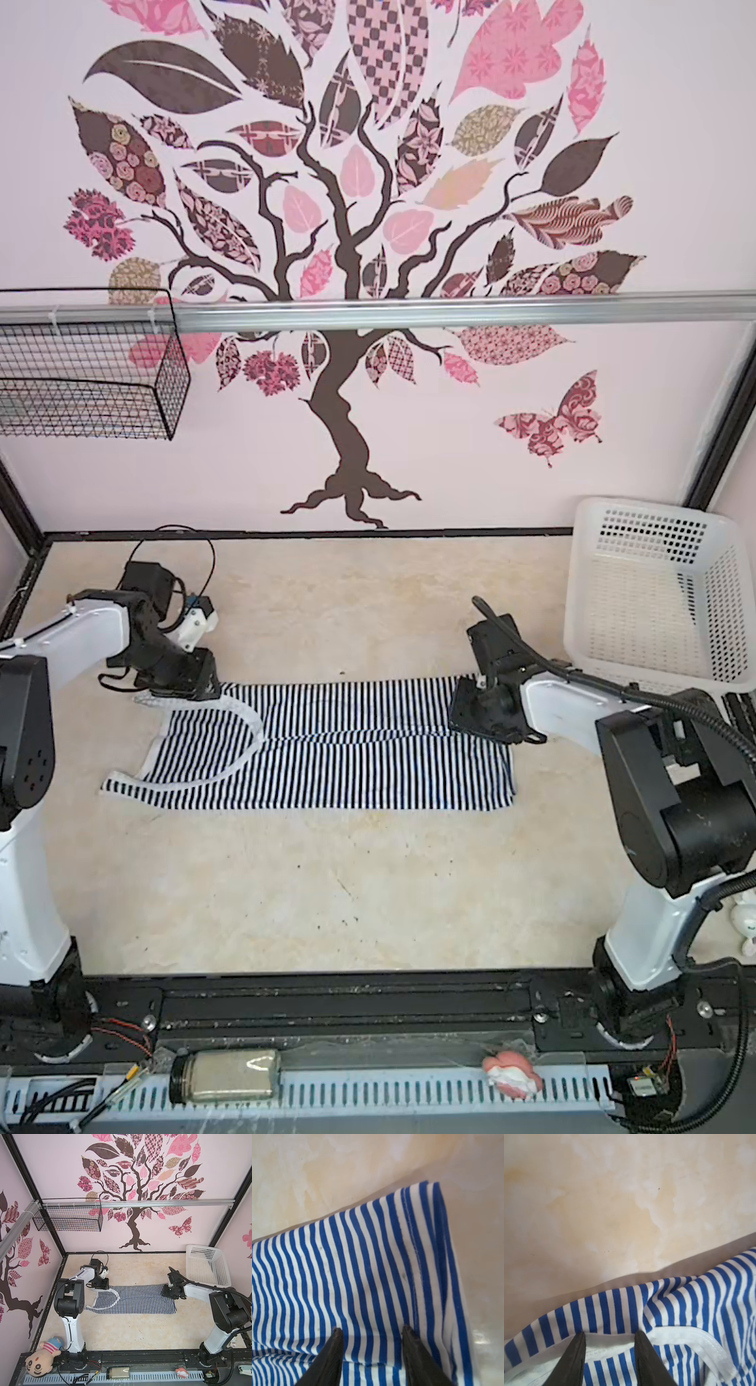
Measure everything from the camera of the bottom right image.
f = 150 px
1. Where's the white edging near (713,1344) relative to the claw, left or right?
Easy: right.
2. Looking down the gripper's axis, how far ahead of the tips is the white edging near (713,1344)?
Approx. 1.4 cm.
